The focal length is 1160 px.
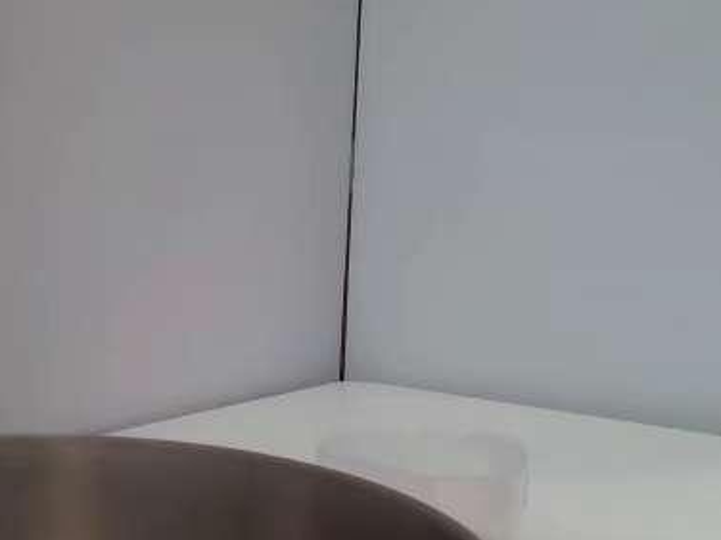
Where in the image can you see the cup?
(426, 483)

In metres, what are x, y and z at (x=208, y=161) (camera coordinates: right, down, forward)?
(-0.104, -0.074, 0.803)

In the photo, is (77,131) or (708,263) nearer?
(77,131)

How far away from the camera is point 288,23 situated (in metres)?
0.869

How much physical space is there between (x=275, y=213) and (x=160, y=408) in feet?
0.588

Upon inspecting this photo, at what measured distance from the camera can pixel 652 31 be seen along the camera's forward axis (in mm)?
831

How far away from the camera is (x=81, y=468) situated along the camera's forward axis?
354mm

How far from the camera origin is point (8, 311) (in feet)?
2.173

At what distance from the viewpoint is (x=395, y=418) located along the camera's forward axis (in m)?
0.821

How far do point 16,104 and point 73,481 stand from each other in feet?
1.174

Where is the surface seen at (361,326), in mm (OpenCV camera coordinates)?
(1, 47, 969)

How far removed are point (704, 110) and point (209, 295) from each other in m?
0.367

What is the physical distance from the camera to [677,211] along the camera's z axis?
2.706 feet

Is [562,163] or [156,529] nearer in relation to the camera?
[156,529]

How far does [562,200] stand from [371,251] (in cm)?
17.3

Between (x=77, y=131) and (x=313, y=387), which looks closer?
(x=77, y=131)

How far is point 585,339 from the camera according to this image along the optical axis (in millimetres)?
864

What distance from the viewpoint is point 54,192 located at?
68.6 cm
